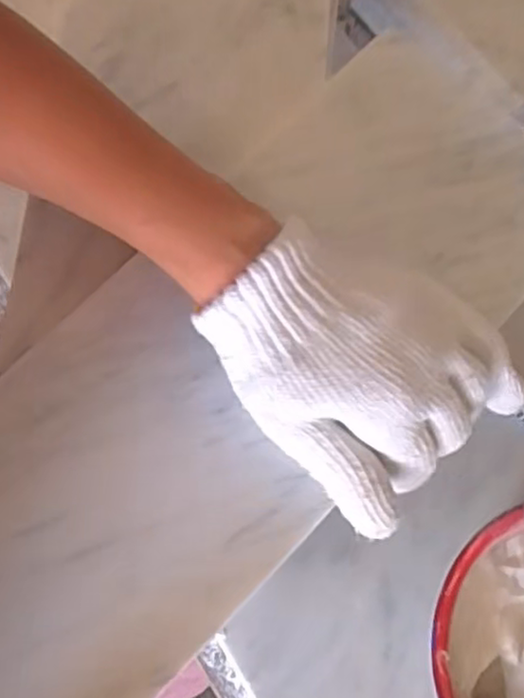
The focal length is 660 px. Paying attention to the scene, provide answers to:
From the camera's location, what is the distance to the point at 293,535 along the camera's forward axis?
11.37 inches

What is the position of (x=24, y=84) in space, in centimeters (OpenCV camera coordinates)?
(-9.9, -10.5, 27.5)

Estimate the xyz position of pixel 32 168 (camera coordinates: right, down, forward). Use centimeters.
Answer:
(-10.1, -7.6, 28.9)

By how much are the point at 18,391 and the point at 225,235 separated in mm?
118

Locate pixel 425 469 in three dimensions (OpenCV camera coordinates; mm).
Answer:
(68, 55, 298)

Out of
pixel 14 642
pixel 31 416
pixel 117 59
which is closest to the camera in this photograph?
pixel 14 642

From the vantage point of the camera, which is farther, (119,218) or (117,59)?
(117,59)

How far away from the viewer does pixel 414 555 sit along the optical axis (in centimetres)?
38.8

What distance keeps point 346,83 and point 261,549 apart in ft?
0.829

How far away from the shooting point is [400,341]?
285mm

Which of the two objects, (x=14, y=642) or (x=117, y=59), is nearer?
(x=14, y=642)

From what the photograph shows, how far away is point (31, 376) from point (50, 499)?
0.195 feet

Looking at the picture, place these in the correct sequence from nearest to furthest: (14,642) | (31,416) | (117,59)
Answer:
1. (14,642)
2. (31,416)
3. (117,59)

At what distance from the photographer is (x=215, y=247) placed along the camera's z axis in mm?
283

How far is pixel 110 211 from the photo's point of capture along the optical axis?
28.9 centimetres

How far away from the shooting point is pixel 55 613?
0.265 m

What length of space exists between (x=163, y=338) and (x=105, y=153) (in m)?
0.084

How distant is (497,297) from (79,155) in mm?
210

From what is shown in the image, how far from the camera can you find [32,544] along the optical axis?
0.893 feet

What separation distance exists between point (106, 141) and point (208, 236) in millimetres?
58

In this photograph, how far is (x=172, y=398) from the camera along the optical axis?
30.6 cm

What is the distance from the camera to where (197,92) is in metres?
0.382
